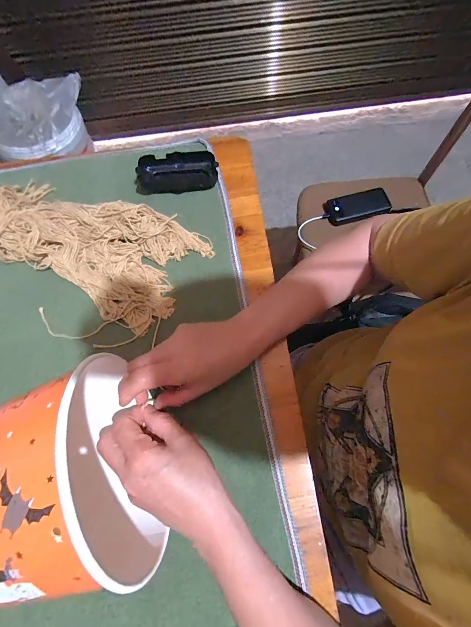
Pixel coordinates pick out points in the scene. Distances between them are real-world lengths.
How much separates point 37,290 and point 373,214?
75.0cm

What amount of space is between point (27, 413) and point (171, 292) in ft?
0.67

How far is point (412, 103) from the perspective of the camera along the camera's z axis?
4.753 ft

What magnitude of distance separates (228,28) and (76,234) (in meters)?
1.23

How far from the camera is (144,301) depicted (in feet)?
1.16

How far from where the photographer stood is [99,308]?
1.167 ft

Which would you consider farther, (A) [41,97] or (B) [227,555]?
(A) [41,97]

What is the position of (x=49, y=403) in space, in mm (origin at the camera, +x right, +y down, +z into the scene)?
(-122, 59, 187)

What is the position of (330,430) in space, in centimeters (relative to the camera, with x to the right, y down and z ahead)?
(11.1, 13.7, 33.5)

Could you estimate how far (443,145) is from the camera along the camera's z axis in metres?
0.67

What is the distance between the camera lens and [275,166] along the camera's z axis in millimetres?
1436

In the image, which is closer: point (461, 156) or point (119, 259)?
point (119, 259)

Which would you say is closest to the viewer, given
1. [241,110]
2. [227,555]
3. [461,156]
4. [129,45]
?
[227,555]

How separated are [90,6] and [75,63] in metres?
0.25

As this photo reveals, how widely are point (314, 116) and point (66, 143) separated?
1163 millimetres

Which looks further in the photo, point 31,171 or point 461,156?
point 461,156

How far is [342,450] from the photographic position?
31.7 cm

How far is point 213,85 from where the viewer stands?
1.30m

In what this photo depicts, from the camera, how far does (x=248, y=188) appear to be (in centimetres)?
43.3

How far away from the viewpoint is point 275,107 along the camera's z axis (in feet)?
4.74

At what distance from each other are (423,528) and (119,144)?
179.1 cm

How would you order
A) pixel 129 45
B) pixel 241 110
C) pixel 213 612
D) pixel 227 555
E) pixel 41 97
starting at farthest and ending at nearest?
pixel 241 110 → pixel 129 45 → pixel 41 97 → pixel 213 612 → pixel 227 555

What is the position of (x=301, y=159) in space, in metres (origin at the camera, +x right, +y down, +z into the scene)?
(0.329, -0.769, 1.424)
